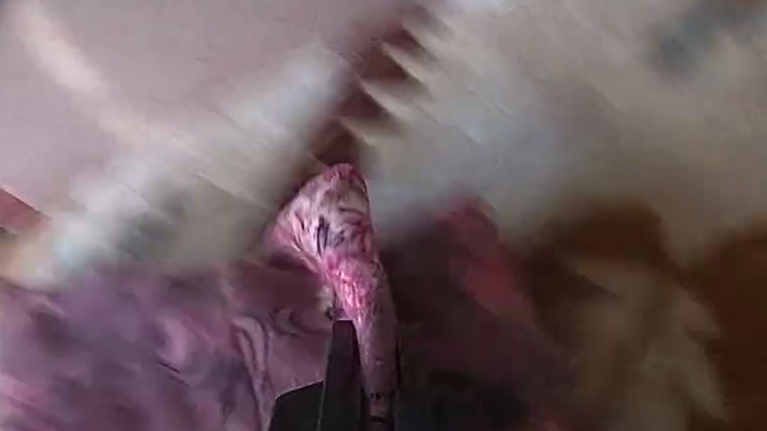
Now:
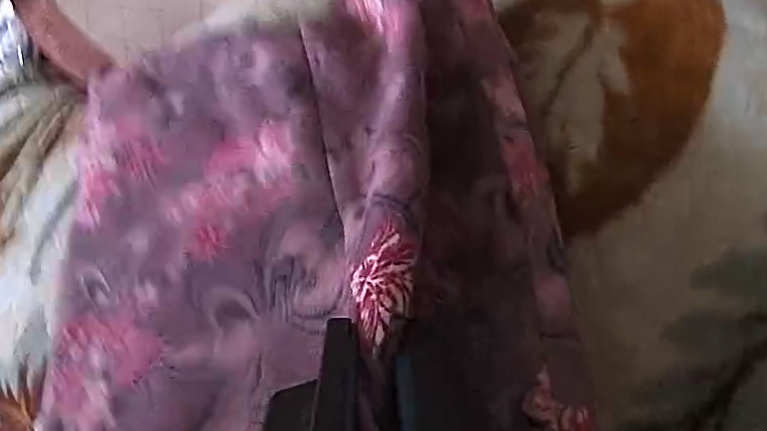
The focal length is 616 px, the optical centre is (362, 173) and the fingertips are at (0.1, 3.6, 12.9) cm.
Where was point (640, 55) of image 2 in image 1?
[735, 357]
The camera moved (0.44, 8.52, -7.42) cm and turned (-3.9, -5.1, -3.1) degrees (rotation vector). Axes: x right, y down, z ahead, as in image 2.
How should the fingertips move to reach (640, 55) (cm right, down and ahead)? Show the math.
In image 1: (735, 357)
Lens distortion: too large to triangulate
Estimated depth ≈ 20.0 cm
Right of the camera ≈ 9.9 cm
Down from the camera ≈ -4.2 cm
Offset = (right, down, depth) − fingertips = (9.9, -4.2, 20.0) − (0.1, 3.6, 12.9) = (9.8, -7.8, 7.1) cm
If I closed now, would that point be between the fingertips? no
